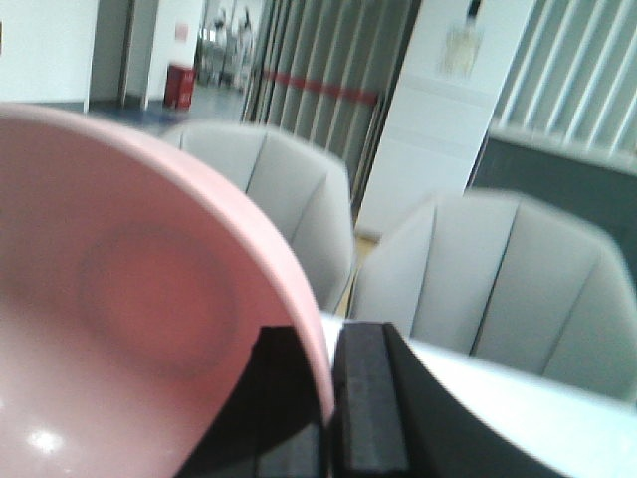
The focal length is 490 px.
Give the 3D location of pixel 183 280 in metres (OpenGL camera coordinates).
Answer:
(-0.045, -0.017, -0.159)

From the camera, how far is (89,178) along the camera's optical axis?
0.132 meters

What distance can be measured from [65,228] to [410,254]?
714 millimetres

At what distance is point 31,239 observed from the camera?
14.8cm

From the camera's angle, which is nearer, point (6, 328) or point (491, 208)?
point (6, 328)

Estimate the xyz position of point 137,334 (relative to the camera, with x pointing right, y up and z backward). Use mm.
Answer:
(-63, -36, -169)

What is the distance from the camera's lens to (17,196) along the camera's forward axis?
0.134 metres

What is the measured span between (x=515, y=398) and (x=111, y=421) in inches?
20.36

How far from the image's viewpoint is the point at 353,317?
0.798 metres

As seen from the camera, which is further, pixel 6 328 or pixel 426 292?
pixel 426 292

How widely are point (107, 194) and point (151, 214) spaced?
1.3 cm

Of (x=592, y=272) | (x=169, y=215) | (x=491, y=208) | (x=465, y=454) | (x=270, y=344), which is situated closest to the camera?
(x=465, y=454)

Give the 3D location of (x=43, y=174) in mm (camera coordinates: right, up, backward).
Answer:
(-73, 14, -129)

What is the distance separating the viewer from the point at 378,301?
2.632ft

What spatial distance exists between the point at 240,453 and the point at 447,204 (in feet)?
2.713

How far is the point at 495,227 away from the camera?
2.810 ft

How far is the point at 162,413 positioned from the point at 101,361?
27mm

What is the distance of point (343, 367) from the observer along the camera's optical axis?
4.05 inches

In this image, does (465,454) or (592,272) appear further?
(592,272)

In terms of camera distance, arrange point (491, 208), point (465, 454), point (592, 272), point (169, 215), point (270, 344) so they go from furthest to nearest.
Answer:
point (491, 208) > point (592, 272) > point (169, 215) > point (270, 344) > point (465, 454)

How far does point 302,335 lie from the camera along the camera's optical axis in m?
0.094

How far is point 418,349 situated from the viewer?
2.036 ft

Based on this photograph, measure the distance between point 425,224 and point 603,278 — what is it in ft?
0.949
